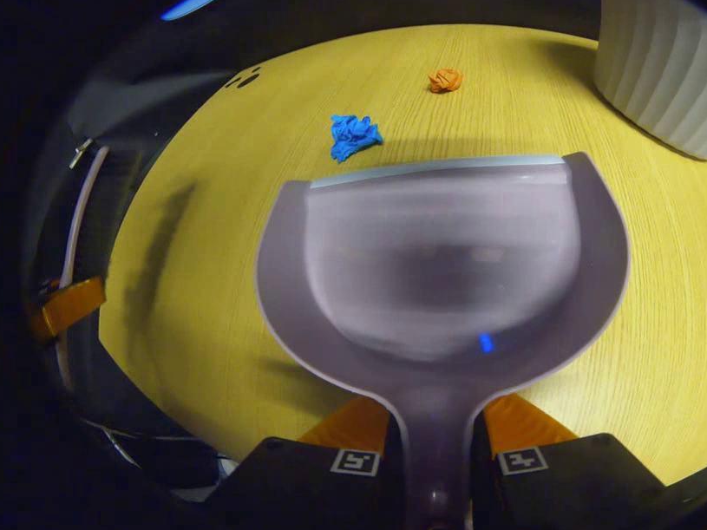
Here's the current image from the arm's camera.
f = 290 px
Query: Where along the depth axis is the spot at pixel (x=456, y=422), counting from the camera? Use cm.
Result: 9.2 centimeters.
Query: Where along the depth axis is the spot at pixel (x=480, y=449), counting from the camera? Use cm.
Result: 7.0 centimeters.
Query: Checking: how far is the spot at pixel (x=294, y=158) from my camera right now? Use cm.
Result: 23.3 centimeters.
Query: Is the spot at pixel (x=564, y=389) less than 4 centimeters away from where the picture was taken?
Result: No.
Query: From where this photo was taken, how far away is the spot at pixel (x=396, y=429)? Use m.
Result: 0.093 meters.
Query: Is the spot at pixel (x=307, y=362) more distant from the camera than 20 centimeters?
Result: No.
